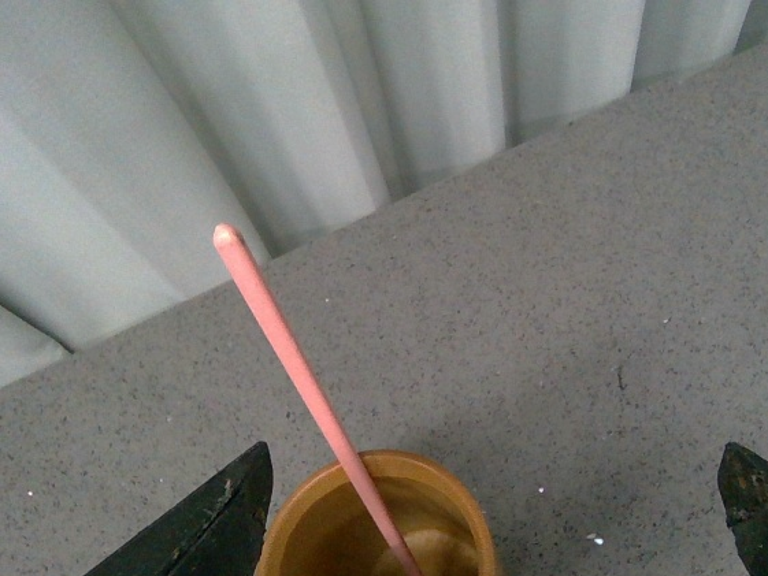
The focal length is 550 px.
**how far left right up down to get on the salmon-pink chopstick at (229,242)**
6.7 centimetres left, 1.6 centimetres up

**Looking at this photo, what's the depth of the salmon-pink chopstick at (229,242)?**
approx. 15.3 centimetres

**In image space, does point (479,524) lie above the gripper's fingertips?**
no

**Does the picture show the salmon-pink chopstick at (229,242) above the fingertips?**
yes

